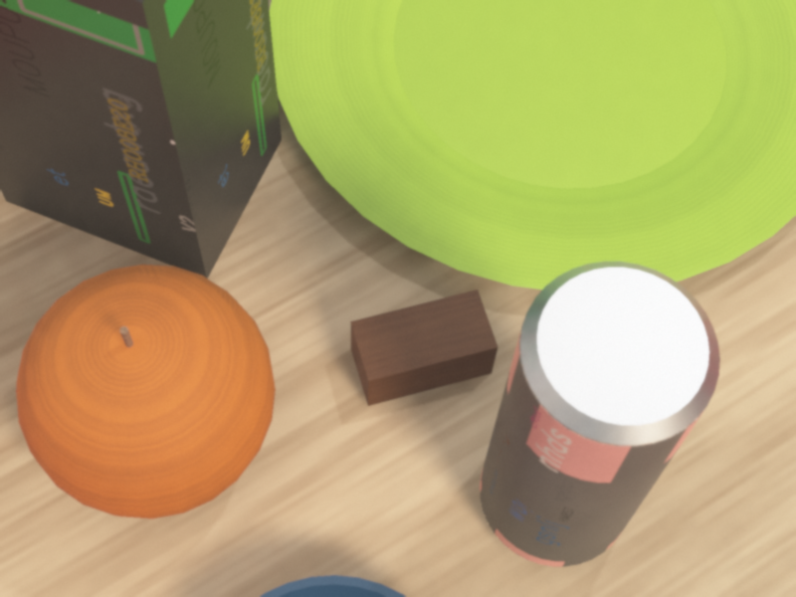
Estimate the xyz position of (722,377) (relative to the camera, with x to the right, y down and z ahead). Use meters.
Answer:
(0.120, 0.029, 0.482)

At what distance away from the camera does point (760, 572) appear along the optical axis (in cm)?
45.0

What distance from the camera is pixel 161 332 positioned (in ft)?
1.311

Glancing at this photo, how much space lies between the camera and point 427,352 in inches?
17.95

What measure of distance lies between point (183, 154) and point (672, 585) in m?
0.221

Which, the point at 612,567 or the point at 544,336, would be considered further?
the point at 612,567

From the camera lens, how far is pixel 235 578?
0.444 meters

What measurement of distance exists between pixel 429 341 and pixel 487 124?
0.110 meters

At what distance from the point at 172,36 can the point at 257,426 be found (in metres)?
0.126

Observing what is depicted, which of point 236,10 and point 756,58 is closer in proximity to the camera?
point 236,10

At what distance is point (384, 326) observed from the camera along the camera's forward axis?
46.0 cm

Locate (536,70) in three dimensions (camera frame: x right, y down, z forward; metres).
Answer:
(0.057, -0.094, 0.534)

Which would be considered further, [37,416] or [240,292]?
[240,292]

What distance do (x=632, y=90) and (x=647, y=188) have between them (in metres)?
0.048

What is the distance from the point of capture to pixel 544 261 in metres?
0.485

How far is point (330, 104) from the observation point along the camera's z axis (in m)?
0.514

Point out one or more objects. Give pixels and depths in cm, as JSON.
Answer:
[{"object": "can", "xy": [594, 408], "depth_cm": 33.1}]

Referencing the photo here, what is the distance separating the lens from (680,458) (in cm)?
46.8
